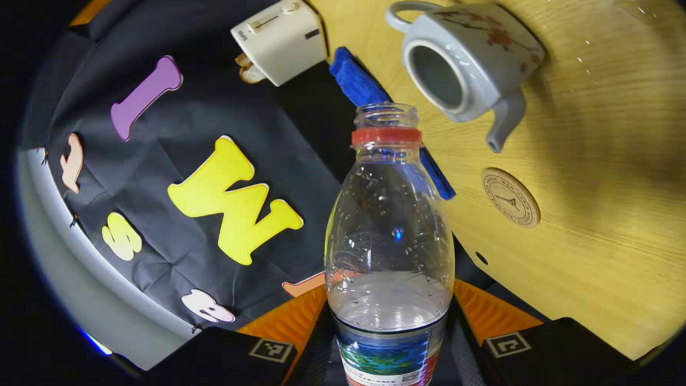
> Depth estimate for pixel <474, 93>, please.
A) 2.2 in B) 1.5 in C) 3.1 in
C
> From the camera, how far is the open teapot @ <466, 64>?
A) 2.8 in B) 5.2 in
A
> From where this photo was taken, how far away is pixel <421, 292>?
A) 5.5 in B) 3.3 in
B
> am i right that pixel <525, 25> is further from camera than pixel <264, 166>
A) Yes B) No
B
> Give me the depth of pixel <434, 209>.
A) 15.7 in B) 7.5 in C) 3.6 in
C
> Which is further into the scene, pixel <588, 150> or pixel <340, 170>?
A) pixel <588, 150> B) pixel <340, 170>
B
